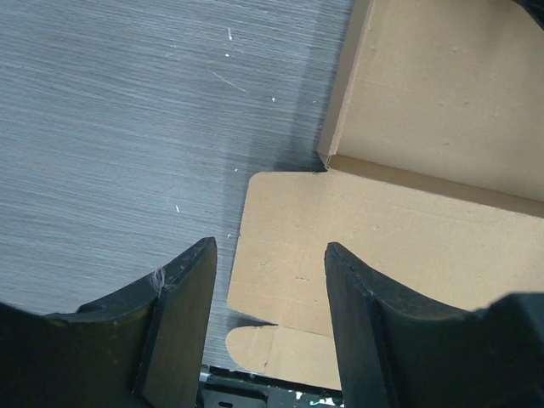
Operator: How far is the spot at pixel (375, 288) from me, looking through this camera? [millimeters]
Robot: Depth: 90 mm.
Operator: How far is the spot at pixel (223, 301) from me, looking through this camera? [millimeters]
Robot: Roughly 345 mm from the viewpoint.
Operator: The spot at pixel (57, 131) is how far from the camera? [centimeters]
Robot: It's roughly 31.1 cm from the lens.
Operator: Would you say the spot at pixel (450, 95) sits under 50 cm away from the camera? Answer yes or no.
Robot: yes
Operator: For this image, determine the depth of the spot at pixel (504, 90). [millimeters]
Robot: Maybe 293 mm.
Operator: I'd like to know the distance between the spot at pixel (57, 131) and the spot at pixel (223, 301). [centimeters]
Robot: Roughly 23.0 cm.
